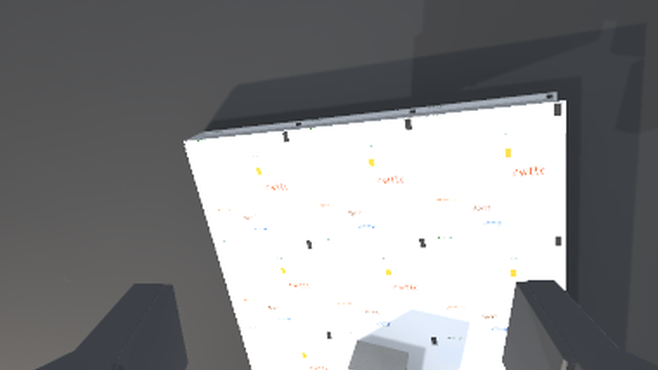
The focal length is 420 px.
> Along the approach direction, how far is the book at (399, 279) past the fingertips?
a) 85 mm
b) 185 mm
a
> Give the end-effector-frame move to the spot at pixel (73, 327), all three parts.
a) 197 mm to the right / 152 mm down / 164 mm forward
b) 197 mm to the right / 152 mm up / 164 mm forward
c) 197 mm to the left / 152 mm up / 164 mm forward
d) 197 mm to the left / 152 mm down / 164 mm forward
d
> Relative to the fingertips, is the spot at pixel (118, 87) or the spot at pixel (613, 59) nearer?
a) the spot at pixel (118, 87)
b) the spot at pixel (613, 59)
b
> How far sideways must you move the gripper to be aligned with the book at (399, 279)?
a) 26 mm to the right
b) 26 mm to the left
a
